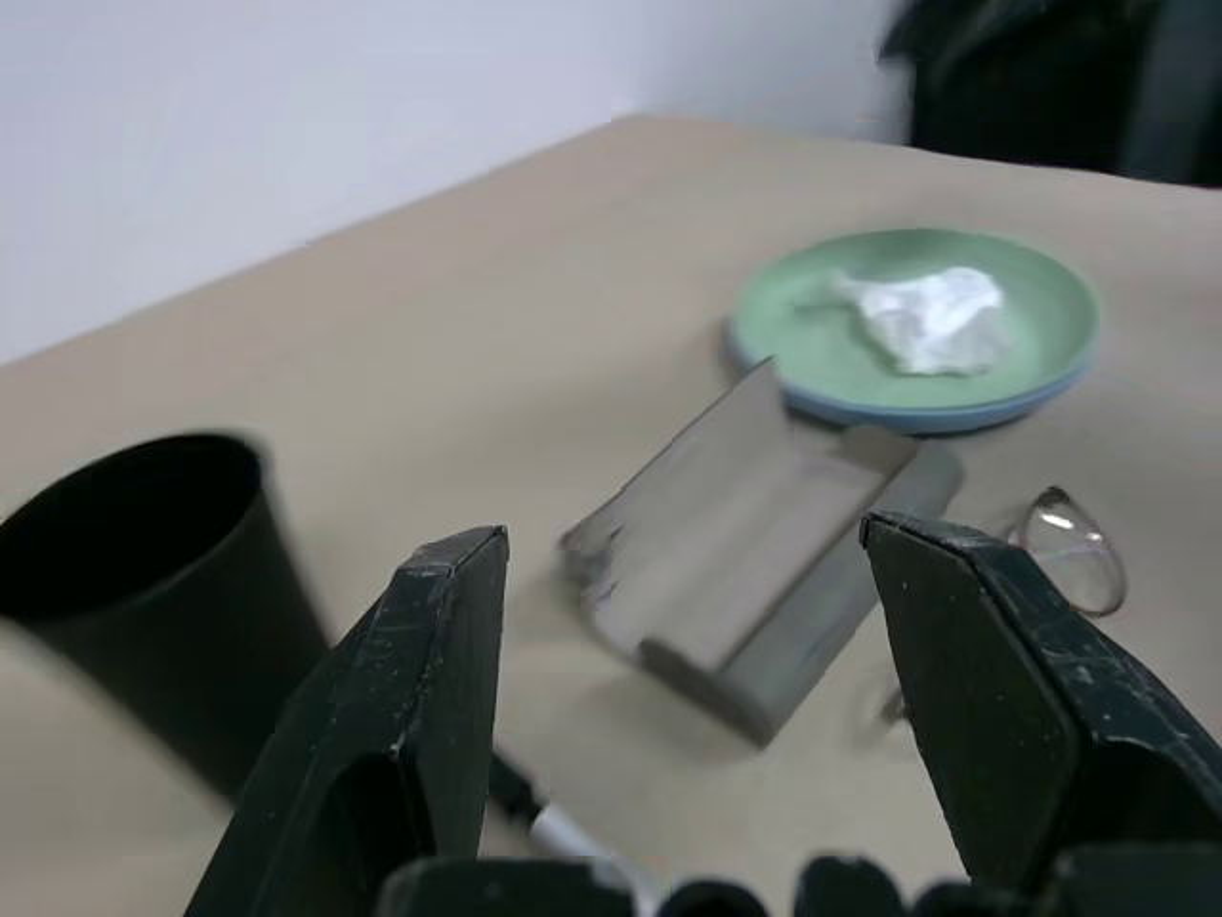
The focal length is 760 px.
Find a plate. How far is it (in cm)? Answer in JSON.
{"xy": [791, 319], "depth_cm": 43.8}
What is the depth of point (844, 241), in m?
0.48
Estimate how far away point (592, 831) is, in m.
0.23
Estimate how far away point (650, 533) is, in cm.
31.7
